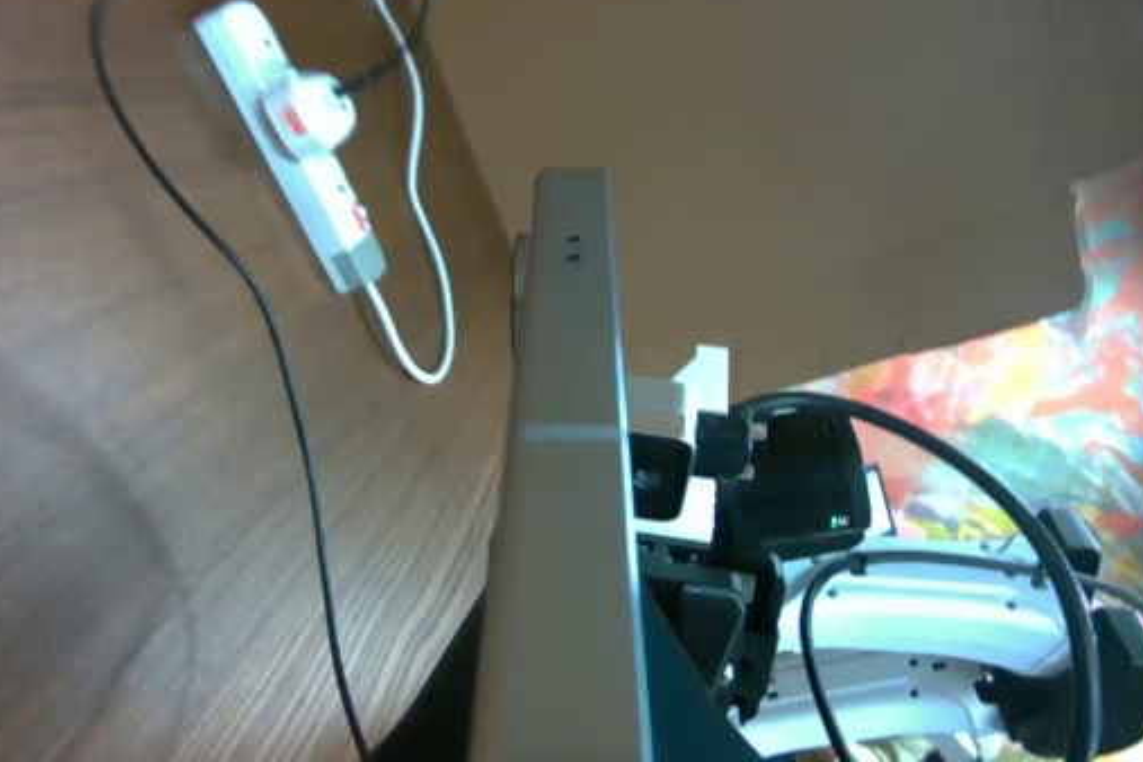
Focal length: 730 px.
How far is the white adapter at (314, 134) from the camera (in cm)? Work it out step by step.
True span: about 6.8 cm
Edges: (266, 160), (354, 114)
Span in pixels = sqrt((354 - 266)^2 + (160 - 114)^2) = 99 px
Depth = focal length * true span / span in pixels = 730 * 6.8 / 99 = 50.1 cm
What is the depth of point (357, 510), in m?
0.49
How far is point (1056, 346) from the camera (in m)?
2.25
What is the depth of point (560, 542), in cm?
7.2
